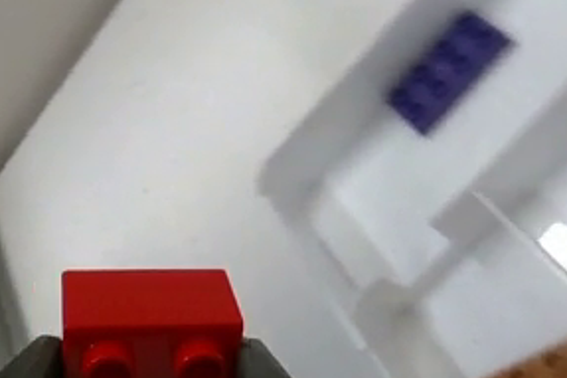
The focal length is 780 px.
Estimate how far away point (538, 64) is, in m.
0.37
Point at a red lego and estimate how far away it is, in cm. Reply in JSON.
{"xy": [151, 345], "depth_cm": 13.5}
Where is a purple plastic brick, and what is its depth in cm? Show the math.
Location: (431, 88)
Edges: (404, 118), (490, 23)
Apparent size = √((490 - 404)² + (118 - 23)²) = 128 px
True size ≈ 6.2 cm
Depth = focal length · true size / apparent size = 780 · 6.2 / 128 = 37.8 cm
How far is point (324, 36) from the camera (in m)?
0.49
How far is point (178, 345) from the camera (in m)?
0.14
